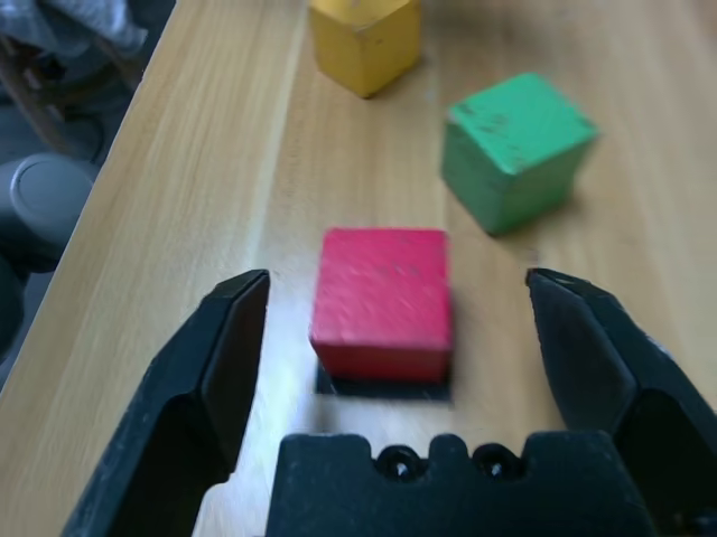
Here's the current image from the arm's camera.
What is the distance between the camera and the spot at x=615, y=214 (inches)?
Depth: 7 in.
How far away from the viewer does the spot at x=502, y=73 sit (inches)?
The depth is 9 in.
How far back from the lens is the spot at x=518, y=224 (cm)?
It's about 18 cm away.
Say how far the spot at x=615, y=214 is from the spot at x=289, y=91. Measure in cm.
About 17 cm, straight-line.
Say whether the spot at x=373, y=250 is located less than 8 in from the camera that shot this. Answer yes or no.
yes
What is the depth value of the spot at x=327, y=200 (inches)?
Depth: 8 in.
